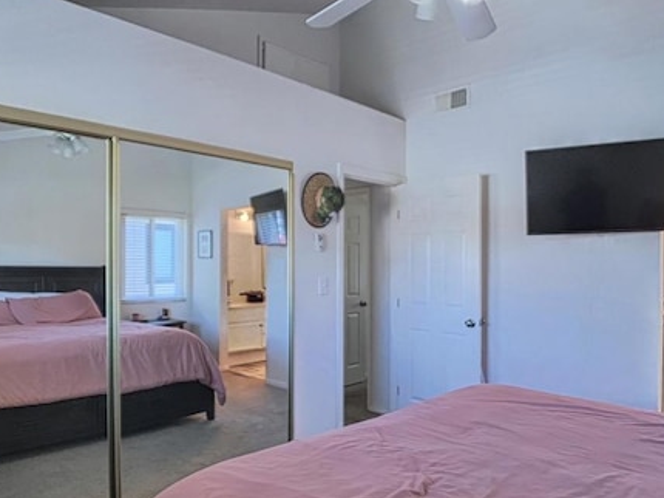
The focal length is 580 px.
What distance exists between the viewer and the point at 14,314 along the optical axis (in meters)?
2.86

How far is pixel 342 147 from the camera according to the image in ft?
14.6

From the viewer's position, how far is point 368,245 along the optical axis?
5472mm

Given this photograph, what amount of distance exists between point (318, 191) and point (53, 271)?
192 cm

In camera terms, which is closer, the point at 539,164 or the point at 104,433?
the point at 104,433

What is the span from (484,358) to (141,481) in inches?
103

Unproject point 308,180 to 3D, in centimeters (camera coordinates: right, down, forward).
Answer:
(-17, -48, 415)

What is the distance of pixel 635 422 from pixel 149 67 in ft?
9.53

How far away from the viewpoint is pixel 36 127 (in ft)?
9.20

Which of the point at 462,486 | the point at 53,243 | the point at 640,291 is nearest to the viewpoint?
the point at 462,486

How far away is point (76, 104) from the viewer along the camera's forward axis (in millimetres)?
2895

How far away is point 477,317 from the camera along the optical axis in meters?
4.35

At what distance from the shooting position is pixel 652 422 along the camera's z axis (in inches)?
87.4

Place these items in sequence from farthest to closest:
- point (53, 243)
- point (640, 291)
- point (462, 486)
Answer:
point (640, 291) → point (53, 243) → point (462, 486)

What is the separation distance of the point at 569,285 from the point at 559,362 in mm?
549

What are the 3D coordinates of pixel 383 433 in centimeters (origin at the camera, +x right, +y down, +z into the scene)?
(18, 66, 204)

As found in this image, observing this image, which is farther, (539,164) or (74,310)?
(539,164)

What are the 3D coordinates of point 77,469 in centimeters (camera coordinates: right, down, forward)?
(-133, 115, 295)

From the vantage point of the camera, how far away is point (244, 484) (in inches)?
59.7

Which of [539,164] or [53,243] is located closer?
[53,243]

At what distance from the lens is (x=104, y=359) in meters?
3.02

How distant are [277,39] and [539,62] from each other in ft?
6.96

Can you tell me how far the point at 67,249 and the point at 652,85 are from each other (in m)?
3.60
